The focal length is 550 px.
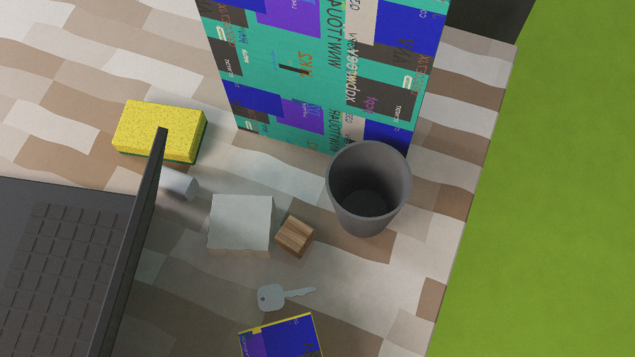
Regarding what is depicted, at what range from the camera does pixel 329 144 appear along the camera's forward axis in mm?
592

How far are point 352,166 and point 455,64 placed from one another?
212mm

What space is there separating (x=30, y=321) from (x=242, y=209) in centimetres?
23.5

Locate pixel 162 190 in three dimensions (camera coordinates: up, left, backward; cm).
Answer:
(-1.3, 16.8, -59.5)

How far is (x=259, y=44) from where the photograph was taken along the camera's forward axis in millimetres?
463

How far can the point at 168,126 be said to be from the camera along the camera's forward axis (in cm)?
60.7

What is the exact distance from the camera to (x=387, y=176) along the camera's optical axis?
554 mm

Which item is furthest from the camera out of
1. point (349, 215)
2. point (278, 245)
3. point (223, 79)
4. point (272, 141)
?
point (272, 141)

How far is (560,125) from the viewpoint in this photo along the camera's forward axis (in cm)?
166.4

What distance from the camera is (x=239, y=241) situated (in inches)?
21.55

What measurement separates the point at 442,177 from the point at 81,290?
0.395m

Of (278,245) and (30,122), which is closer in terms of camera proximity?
(278,245)

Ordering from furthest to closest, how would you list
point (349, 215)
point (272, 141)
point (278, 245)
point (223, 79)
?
point (272, 141)
point (278, 245)
point (223, 79)
point (349, 215)

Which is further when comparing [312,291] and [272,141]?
[272,141]

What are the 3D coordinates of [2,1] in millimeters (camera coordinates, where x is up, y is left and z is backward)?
(231, 412, -717)

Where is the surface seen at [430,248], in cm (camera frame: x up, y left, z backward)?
(-7.3, -11.8, -57.2)

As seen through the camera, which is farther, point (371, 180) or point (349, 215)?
point (371, 180)

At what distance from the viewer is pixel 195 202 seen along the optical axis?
59.9 centimetres

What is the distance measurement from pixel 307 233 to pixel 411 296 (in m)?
0.122

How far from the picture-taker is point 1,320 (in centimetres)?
54.2

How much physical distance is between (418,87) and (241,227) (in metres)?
0.229

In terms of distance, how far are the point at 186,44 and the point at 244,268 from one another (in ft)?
0.974

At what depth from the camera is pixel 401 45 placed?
403mm
